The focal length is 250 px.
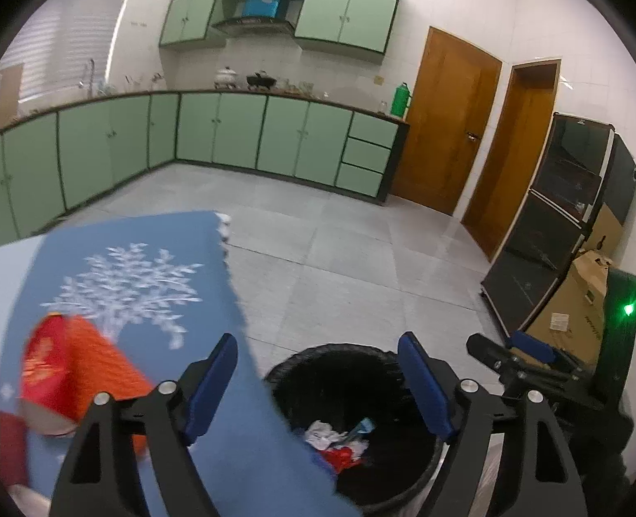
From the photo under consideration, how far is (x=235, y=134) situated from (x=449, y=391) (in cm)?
236.6

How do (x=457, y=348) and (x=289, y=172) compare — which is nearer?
(x=457, y=348)

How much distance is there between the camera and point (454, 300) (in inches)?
47.91

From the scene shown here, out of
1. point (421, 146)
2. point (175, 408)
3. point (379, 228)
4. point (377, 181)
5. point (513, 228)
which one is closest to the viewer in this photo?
point (175, 408)

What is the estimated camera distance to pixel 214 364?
0.085 metres

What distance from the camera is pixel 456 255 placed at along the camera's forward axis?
1.705 m

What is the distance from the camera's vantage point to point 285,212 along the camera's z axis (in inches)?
64.40

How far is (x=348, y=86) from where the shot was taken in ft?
6.758

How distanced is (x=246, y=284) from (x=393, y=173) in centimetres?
157.5

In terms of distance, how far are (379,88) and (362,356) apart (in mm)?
2492

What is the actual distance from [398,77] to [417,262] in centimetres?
188.3

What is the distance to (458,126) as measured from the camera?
2.068 meters

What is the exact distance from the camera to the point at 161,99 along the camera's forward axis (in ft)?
5.194

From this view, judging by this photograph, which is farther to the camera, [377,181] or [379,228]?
[377,181]

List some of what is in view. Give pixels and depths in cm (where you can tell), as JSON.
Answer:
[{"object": "orange-red paper packet", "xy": [70, 375]}, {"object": "blue-clothed worktop", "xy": [153, 276], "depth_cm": 24.2}, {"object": "round bin", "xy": [404, 488]}]

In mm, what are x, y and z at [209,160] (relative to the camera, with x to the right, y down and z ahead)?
(-1036, -951, 2137)

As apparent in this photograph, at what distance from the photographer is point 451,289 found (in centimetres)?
130.6

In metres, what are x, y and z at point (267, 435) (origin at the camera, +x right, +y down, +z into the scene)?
(-0.035, 0.123, 0.142)
